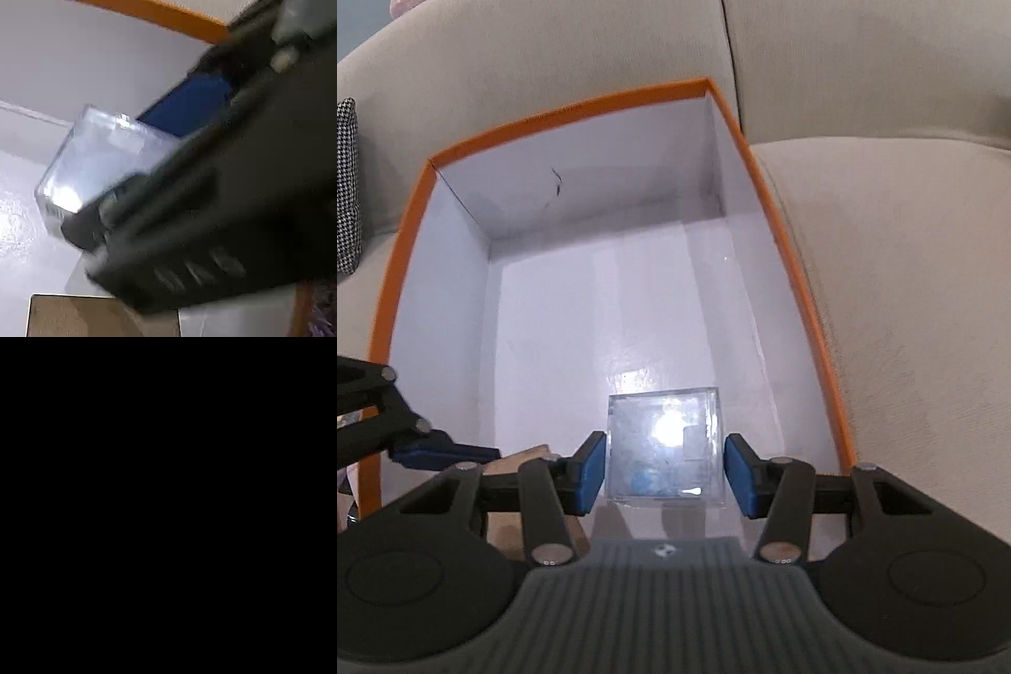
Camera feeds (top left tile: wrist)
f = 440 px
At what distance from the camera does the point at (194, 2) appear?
32.0 centimetres
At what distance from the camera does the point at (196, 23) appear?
17.2 centimetres
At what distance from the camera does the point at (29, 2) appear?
17.9 centimetres
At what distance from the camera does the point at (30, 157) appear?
24.2 centimetres
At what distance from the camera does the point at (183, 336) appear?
20.7 centimetres
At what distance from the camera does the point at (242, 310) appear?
21.6 centimetres
